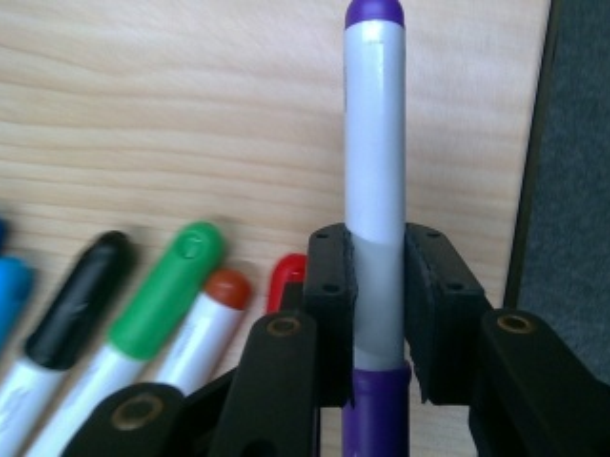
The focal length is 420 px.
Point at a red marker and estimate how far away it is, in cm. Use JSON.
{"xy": [290, 269], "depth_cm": 12.7}
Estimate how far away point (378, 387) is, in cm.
9.0
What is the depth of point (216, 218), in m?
0.145
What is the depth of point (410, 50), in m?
0.145
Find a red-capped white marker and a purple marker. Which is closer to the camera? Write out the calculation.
Red-capped white marker: pixel (214, 317), depth: about 13.0 cm
Purple marker: pixel (376, 419), depth: about 8.9 cm
Comparison: 8.9 < 13.0
Closer: purple marker
